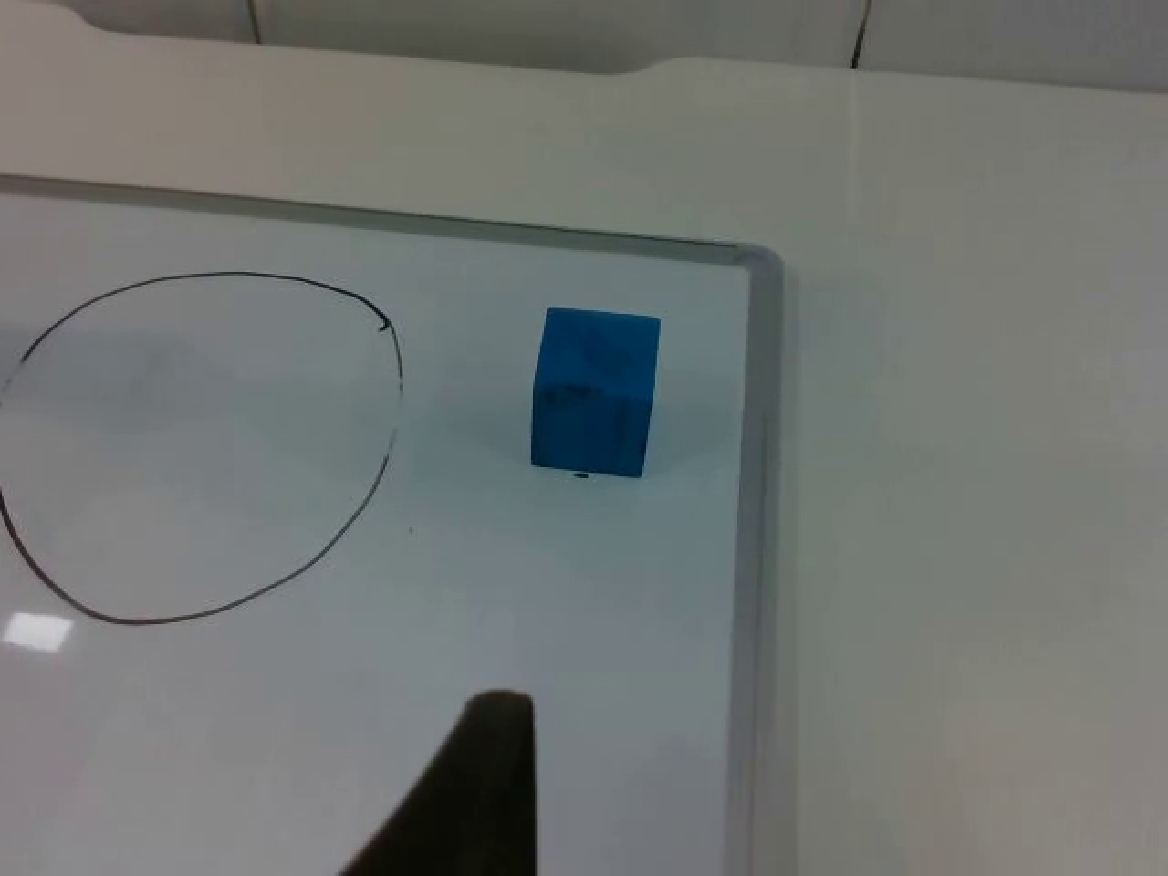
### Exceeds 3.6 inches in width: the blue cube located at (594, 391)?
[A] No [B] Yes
A

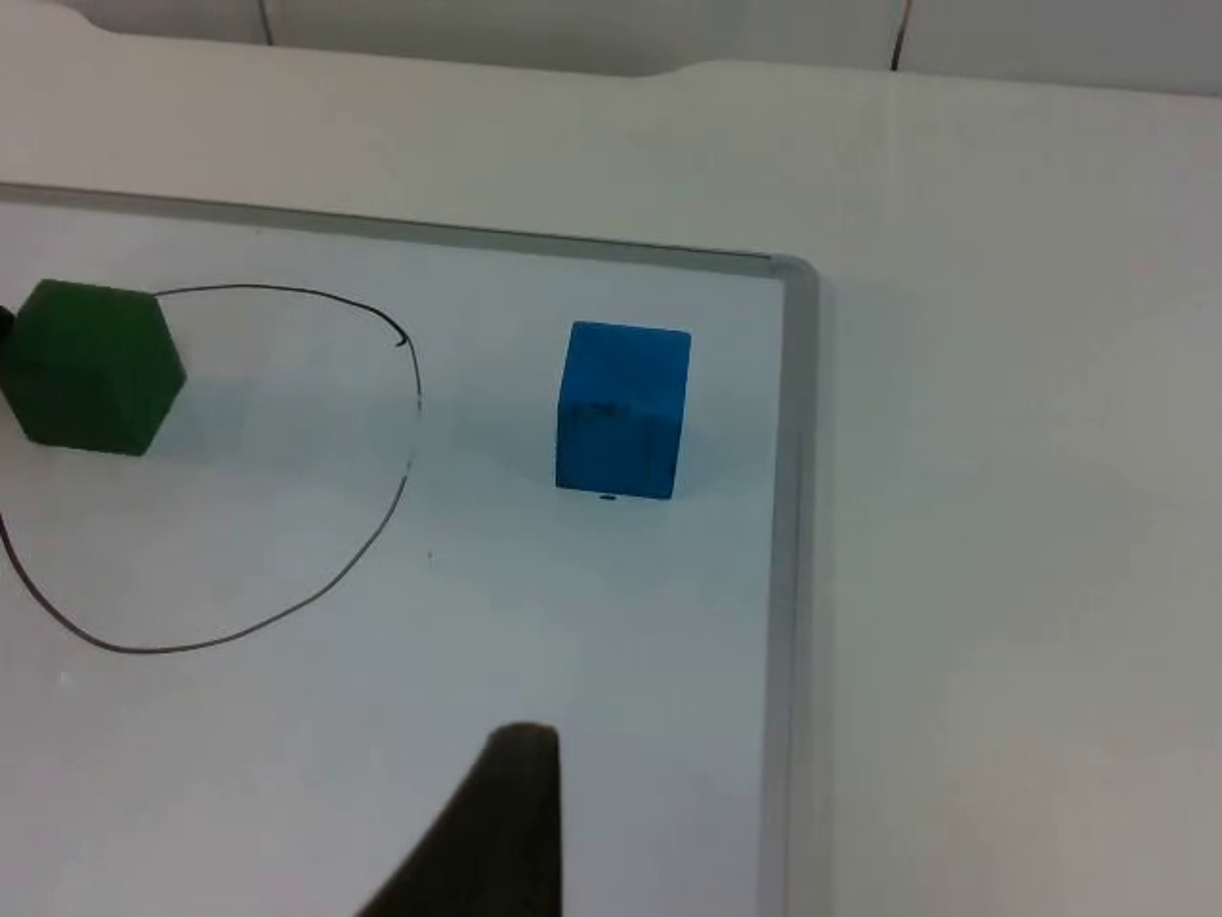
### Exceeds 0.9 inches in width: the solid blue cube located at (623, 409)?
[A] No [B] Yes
B

